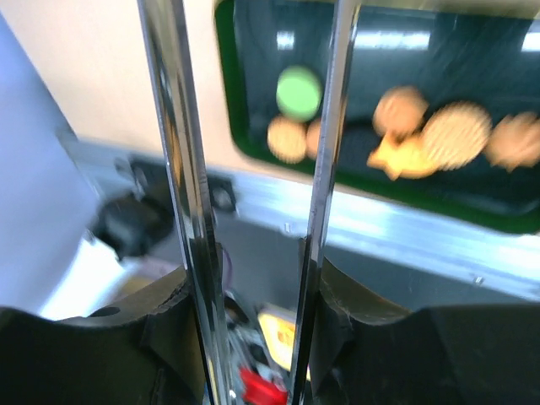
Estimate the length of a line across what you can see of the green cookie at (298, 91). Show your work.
Actual span ≈ 5.2 cm
Edge pixels: (295, 119), (302, 68)
Span in pixels = √((302 - 295)² + (119 - 68)²) = 51 px
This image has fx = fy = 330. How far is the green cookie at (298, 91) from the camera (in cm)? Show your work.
Distance = focal length · actual span / span in pixels = 330 · 5.2 / 51 = 33.6 cm
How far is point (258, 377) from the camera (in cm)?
100.1
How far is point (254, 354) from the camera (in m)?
0.927
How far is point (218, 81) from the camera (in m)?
0.362
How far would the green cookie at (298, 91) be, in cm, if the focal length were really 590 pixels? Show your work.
Distance = focal length · actual span / span in pixels = 590 · 5.2 / 51 = 60.2 cm
